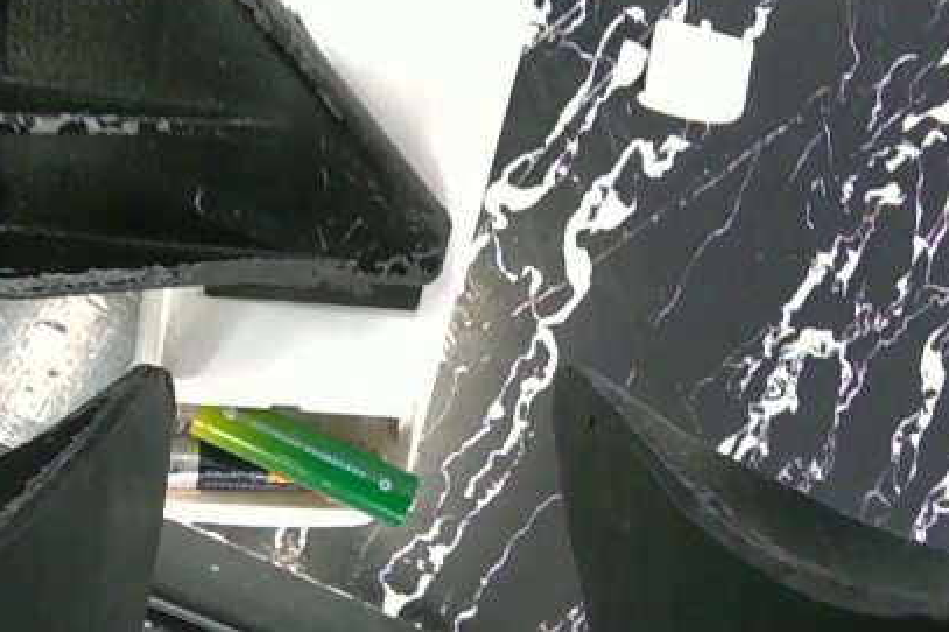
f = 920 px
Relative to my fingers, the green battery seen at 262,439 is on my left.
